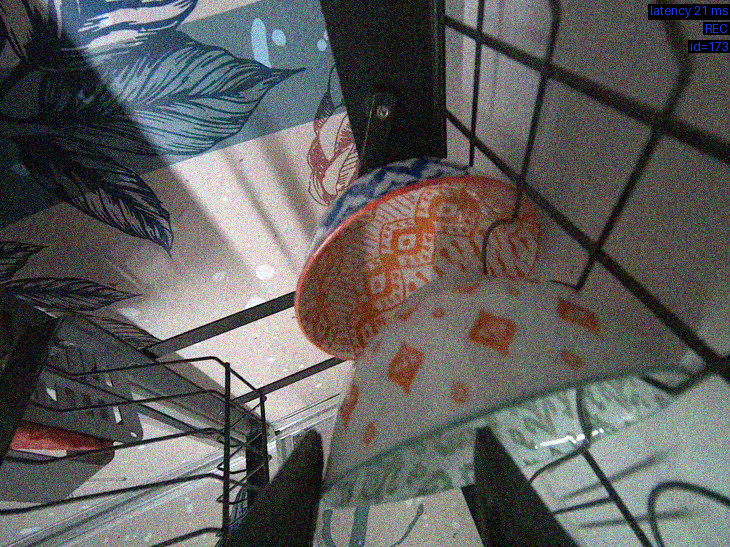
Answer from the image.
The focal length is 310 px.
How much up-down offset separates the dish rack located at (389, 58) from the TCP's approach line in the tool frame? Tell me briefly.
4.1 in up in the wrist view.
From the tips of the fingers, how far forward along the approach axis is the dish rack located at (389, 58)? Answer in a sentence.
The dish rack located at (389, 58) is 4.0 in ahead.
